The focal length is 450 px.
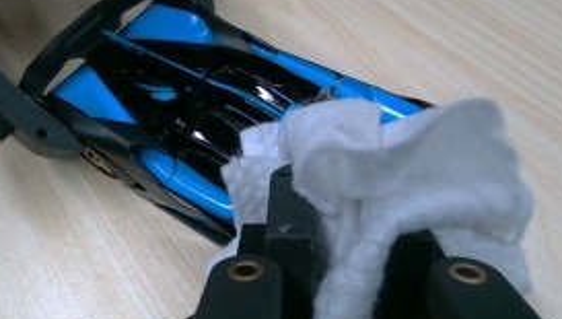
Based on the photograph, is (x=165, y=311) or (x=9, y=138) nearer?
(x=165, y=311)

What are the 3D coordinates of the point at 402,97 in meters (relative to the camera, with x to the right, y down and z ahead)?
(0.033, -0.017, 0.122)

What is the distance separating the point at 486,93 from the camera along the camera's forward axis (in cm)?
16.7

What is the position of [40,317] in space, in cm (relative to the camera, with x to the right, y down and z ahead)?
(-7.2, 4.7, 13.2)

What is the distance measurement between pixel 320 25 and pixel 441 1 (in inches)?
2.18

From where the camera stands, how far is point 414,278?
0.075 meters

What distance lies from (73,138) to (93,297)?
0.049 meters

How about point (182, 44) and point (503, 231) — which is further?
point (182, 44)

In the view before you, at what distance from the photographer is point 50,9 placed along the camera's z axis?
212 mm

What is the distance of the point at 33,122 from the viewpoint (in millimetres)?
133

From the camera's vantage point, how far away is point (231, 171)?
96 millimetres

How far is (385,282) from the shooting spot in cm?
7.6

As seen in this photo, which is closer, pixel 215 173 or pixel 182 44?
pixel 215 173

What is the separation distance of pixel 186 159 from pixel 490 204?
0.084 m

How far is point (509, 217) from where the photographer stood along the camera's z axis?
0.266 feet

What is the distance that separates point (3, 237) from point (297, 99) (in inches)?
4.22

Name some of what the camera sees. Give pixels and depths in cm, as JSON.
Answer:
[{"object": "crumpled white wipe", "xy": [396, 188], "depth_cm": 8.0}, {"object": "toy car", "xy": [180, 105], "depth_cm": 14.2}]

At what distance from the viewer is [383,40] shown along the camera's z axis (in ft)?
0.610
